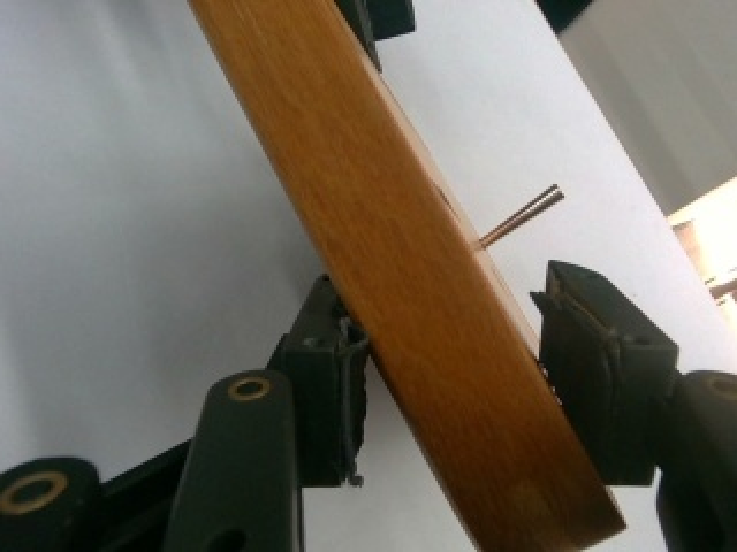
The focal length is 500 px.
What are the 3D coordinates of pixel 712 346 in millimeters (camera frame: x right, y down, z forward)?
(266, 54, 363)

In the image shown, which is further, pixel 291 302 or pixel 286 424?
pixel 291 302

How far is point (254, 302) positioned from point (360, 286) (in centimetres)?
10.5

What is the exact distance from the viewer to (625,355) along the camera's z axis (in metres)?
0.069

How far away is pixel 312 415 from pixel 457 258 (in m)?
0.033

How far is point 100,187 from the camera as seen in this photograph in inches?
6.69

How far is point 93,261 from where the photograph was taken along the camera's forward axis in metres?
0.159

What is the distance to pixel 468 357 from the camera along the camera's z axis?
7.8 cm

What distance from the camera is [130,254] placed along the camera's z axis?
165mm

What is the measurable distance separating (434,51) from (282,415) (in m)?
0.314

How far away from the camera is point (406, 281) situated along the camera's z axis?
0.265 ft

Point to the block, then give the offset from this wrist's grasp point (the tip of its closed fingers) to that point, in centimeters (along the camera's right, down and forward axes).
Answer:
[411,286], offset (-1.2, -0.5, -3.1)

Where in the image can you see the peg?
(519,215)

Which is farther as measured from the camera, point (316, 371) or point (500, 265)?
point (500, 265)

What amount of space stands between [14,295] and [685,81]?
70.67 inches

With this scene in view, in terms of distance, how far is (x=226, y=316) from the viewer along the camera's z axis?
17.2 centimetres

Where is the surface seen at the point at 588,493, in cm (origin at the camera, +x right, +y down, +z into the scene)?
(3.4, 3.3, 7.3)

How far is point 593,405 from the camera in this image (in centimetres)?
7.5

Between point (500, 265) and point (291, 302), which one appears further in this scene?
point (500, 265)
